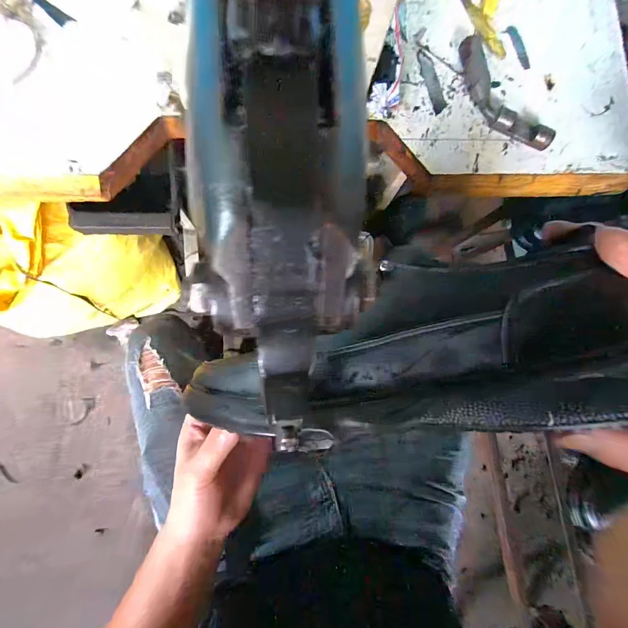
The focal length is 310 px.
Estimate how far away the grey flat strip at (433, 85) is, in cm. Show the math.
Opposite edges: (420, 48), (441, 112)
Real span parallel to the image plane ≈ 8.5 cm
Span in the image = √((441 - 420)² + (112 - 48)²) = 67 px
Distance from the camera = focal length · real span / span in the image = 310 · 8.5 / 67 = 39.3 cm
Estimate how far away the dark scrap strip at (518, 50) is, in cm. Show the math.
Opposite edges: (507, 26), (530, 68)
Real span parallel to the image plane ≈ 6.2 cm
Span in the image = √((530 - 507)² + (68 - 26)²) = 48 px
Distance from the camera = focal length · real span / span in the image = 310 · 6.2 / 48 = 40.0 cm
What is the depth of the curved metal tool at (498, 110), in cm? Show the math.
Opposite edges: (460, 43), (543, 150)
Real span parallel to the image plane ≈ 16.8 cm
Span in the image = √((543 - 460)² + (150 - 43)²) = 135 px
Distance from the camera = focal length · real span / span in the image = 310 · 16.8 / 135 = 38.6 cm
